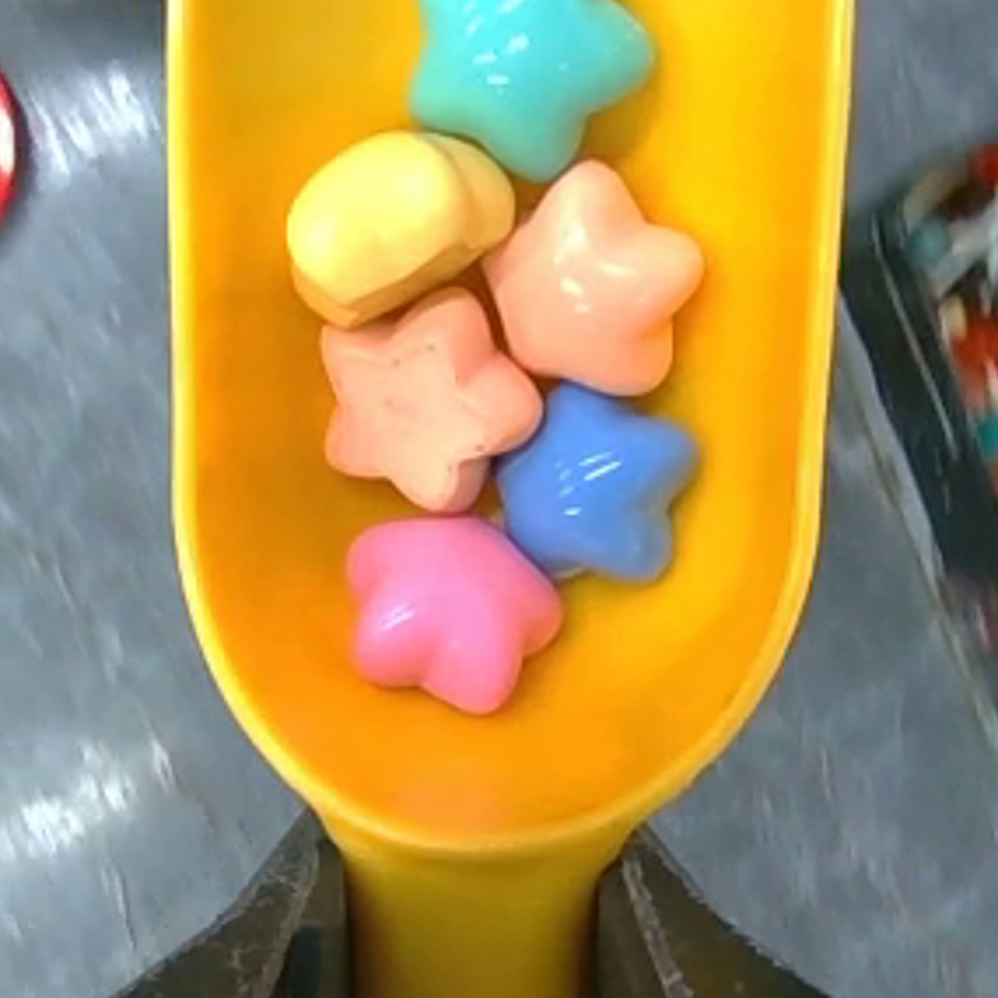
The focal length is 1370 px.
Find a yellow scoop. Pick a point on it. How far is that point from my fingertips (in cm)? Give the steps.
Where the fingertips would meet: pixel (480, 843), depth ≈ 14.9 cm
Yellow scoop: pixel (477, 824), depth ≈ 12.0 cm
Forward = object depth - fingertip depth = 12.0 - 14.9 = -2.9 cm
Right of the fingertips ≈ 0.0 cm
Down from the fingertips ≈ -0.6 cm
Straight-line distance = √(forward² + right² + down²) = √((-2.9)² + 0.0² + (-0.6)²) = 3.0 cm
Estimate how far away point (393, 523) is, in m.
0.138
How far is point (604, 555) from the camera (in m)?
0.134
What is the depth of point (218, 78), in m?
0.119
